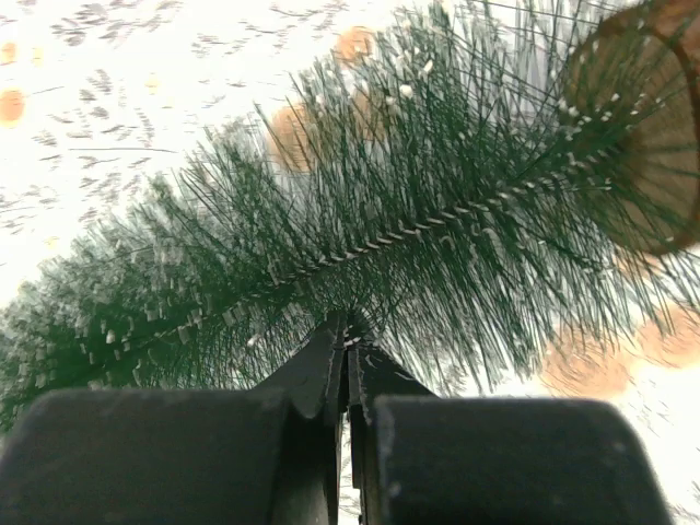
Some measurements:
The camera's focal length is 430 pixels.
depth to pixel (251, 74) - 24 cm.
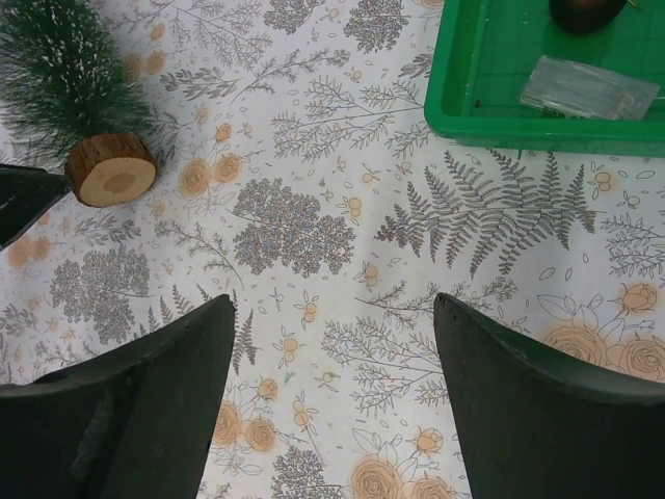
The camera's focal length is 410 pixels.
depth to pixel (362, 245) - 34 cm.
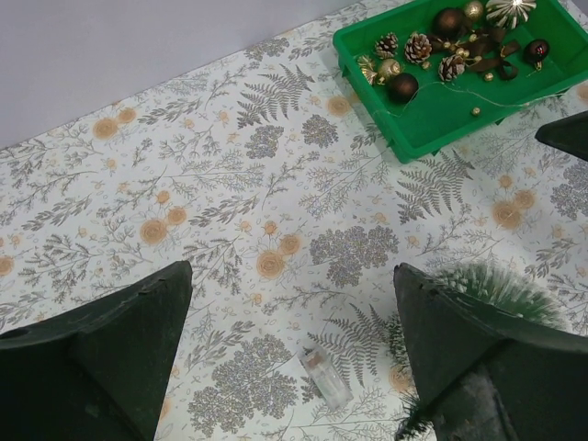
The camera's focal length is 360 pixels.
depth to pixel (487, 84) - 61 cm.
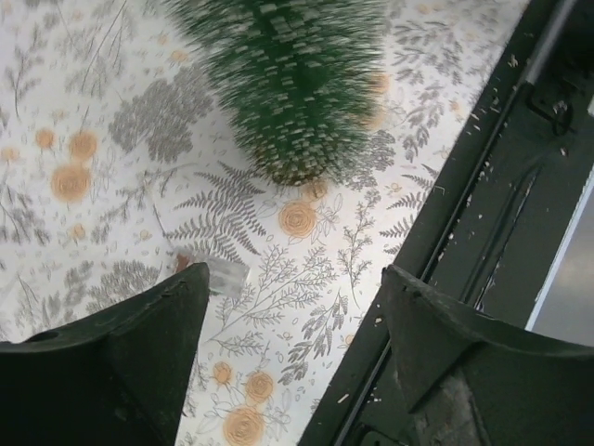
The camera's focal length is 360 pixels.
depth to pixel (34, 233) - 36 cm.
